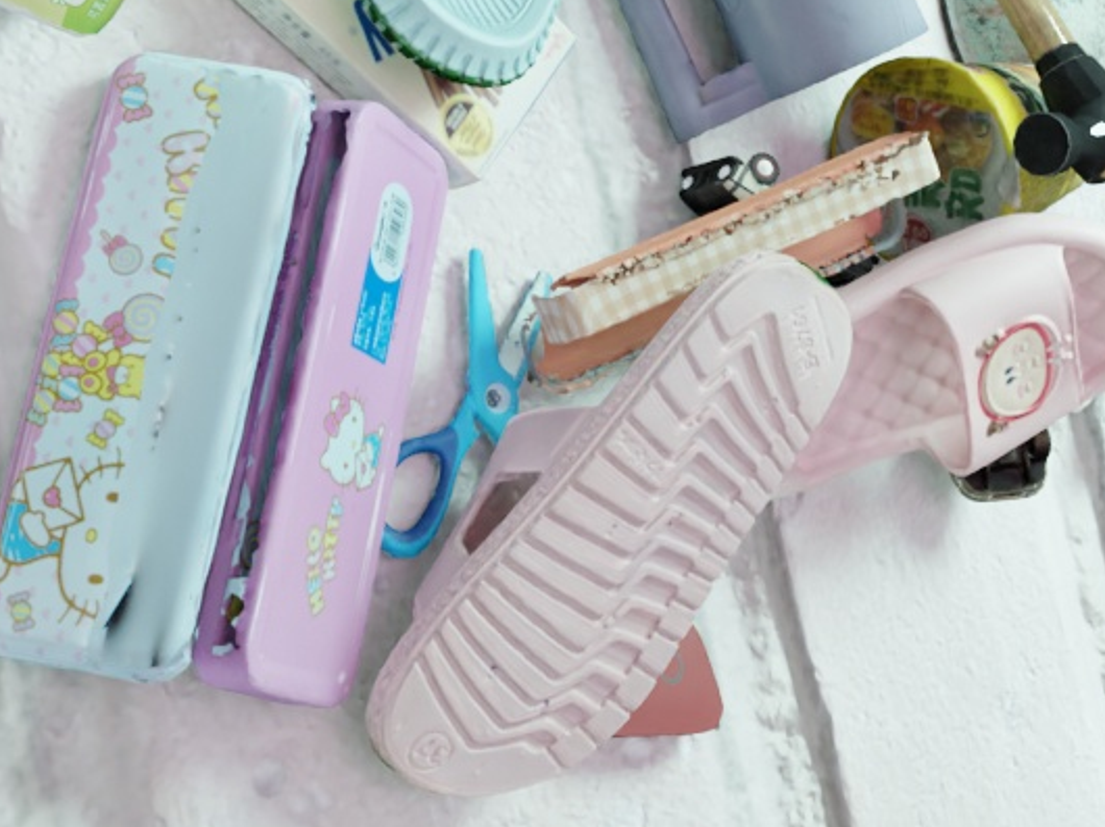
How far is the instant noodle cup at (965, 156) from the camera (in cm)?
88.9
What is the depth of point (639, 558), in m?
0.692
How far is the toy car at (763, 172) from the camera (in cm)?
83.2
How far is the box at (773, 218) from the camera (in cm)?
76.8
